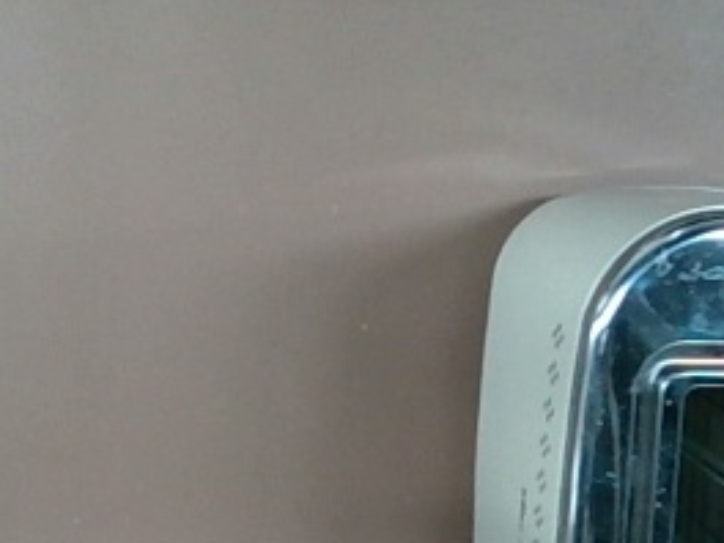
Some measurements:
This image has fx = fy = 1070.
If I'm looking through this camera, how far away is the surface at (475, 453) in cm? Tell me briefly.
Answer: It's roughly 52.7 cm from the lens.
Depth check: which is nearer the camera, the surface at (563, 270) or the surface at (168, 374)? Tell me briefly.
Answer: Should be the surface at (563, 270).
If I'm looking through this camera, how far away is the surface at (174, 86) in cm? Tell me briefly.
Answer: 50.1 cm.
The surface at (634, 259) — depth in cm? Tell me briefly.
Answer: I'd say 34.9 cm.
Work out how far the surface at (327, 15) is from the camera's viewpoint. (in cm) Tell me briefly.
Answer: The depth is 50.4 cm.
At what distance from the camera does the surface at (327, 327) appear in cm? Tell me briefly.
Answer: Estimated at 51.8 cm.
